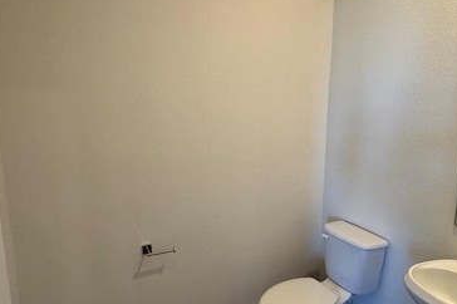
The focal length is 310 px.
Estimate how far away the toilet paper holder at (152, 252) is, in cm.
174.5
